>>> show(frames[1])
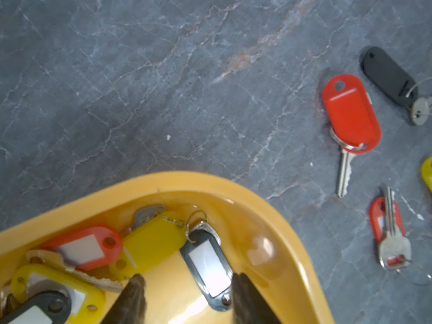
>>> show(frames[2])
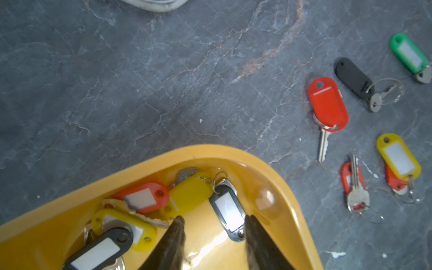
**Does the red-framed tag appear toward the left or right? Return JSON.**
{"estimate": "right"}

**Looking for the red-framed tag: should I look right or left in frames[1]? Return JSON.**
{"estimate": "right"}

